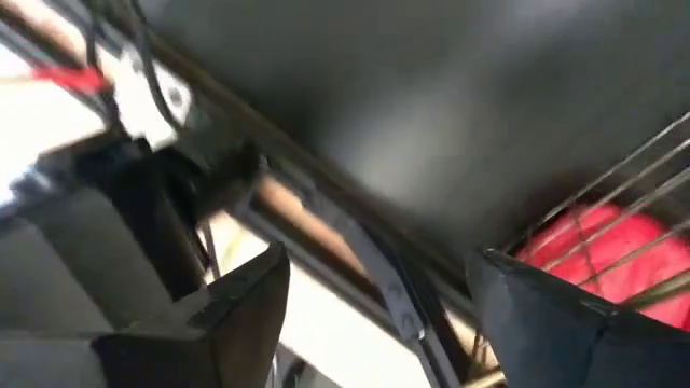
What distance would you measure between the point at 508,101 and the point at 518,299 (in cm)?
14.3

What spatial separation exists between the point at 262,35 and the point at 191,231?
0.410 feet

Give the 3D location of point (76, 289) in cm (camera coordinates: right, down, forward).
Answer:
(-8.9, 3.0, 11.3)

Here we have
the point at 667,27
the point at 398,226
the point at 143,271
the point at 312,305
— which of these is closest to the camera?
the point at 143,271

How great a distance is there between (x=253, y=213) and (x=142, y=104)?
0.116 meters

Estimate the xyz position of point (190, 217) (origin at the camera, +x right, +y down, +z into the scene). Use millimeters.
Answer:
(-87, 10, 192)

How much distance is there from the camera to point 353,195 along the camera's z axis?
25.0 centimetres

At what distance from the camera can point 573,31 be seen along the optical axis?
0.544ft

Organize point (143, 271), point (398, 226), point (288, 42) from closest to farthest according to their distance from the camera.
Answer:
1. point (143, 271)
2. point (288, 42)
3. point (398, 226)

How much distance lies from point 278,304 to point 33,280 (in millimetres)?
77

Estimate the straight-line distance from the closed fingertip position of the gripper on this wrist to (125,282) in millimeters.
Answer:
93

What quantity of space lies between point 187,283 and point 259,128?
0.398ft

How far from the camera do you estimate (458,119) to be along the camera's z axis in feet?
0.664

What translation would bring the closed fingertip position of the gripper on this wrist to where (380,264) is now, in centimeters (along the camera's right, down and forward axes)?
(1.1, 2.4, 11.9)

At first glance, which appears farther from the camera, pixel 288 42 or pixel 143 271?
pixel 288 42

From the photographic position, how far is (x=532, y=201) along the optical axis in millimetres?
215

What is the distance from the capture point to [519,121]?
193 mm

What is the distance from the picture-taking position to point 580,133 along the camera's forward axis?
18.7 centimetres

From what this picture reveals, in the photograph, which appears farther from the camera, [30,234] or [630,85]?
[630,85]

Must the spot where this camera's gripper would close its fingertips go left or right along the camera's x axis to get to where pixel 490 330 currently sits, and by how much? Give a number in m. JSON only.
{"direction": "right", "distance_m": 0.027}

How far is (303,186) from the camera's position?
0.246 metres

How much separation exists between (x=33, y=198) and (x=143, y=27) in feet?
0.566

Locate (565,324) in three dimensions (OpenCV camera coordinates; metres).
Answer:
(0.040, 0.023, 0.064)

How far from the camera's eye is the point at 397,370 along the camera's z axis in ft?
1.125

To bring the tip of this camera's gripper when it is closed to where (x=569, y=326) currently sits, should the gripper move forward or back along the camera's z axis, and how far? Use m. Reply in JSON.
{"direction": "back", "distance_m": 0.047}

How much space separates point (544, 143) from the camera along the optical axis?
195 millimetres

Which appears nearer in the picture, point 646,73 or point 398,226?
point 646,73
